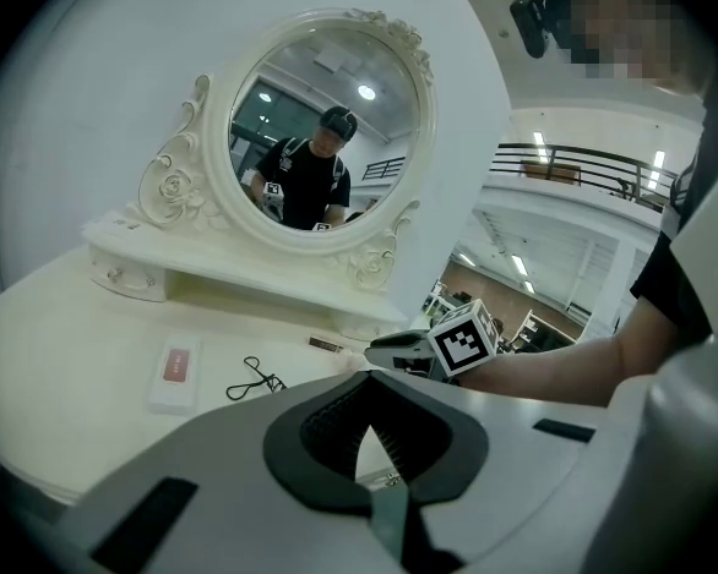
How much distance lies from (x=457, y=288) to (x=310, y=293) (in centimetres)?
486.5

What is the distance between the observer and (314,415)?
64 millimetres

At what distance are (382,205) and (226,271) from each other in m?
0.41

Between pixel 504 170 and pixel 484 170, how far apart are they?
9.066 ft

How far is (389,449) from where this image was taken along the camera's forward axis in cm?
8.5

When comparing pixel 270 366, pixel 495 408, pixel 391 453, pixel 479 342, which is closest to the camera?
pixel 495 408

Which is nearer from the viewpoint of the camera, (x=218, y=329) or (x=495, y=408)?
(x=495, y=408)

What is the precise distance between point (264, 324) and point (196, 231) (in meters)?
0.24

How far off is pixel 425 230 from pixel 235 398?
2.111 ft

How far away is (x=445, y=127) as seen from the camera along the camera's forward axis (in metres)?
0.44

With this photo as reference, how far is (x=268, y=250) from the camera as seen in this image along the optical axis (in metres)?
0.40

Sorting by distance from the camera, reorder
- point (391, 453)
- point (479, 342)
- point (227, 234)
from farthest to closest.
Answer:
point (227, 234) > point (479, 342) > point (391, 453)

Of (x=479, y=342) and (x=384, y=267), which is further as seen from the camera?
(x=384, y=267)

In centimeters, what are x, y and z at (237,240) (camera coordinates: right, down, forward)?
(-26.5, -10.1, 35.7)

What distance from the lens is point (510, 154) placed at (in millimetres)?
2146

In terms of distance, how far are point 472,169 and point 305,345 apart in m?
0.84

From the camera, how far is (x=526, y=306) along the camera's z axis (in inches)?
141.43

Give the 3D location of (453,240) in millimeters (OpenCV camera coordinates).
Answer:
(404, -199, 724)

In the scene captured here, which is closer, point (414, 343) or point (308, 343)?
point (414, 343)

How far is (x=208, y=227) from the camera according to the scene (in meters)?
0.32

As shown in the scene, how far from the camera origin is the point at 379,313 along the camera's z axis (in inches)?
18.50

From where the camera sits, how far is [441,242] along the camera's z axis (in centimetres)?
67.5

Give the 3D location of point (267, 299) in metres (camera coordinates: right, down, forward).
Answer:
(-0.225, 0.031, 0.433)
